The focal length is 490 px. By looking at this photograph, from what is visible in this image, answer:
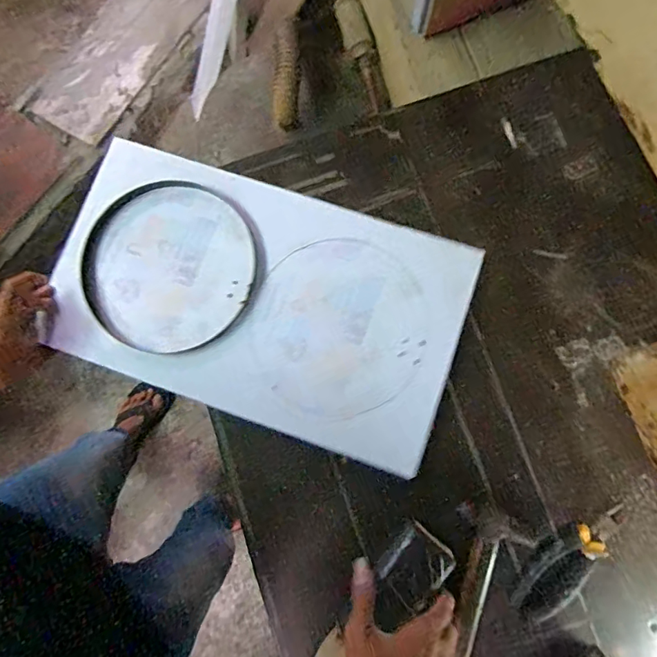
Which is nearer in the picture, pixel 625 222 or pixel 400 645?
pixel 400 645

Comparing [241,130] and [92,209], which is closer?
[92,209]

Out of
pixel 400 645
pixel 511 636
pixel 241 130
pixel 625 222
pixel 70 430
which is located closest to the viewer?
pixel 400 645

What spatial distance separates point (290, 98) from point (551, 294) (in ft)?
2.336

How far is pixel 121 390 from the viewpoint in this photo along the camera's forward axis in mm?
1369

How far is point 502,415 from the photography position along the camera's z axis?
56.9 cm

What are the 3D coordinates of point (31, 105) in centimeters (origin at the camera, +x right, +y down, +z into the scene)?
(-81.5, -61.2, 134.3)

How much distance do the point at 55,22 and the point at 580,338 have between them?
1.877 m

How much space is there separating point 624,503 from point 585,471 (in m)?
0.050

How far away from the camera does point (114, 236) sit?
1.900 feet

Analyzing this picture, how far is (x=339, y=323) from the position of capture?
552 millimetres

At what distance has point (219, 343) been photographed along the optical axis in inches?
21.50

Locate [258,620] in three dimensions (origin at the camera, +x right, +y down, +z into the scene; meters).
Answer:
(-0.183, 0.763, 1.282)

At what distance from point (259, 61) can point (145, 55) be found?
20.62 inches

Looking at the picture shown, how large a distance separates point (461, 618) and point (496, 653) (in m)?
0.048

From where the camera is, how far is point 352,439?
0.527 metres

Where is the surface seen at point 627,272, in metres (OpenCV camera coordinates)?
(0.331, -0.062, 0.543)

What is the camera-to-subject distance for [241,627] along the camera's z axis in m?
1.282

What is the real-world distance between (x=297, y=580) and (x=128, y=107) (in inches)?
51.45

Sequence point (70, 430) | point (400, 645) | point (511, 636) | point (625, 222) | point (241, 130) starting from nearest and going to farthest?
point (400, 645), point (511, 636), point (625, 222), point (241, 130), point (70, 430)

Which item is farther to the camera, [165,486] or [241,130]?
[165,486]

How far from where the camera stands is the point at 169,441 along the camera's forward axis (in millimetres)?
1349

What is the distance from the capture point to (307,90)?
1.015m
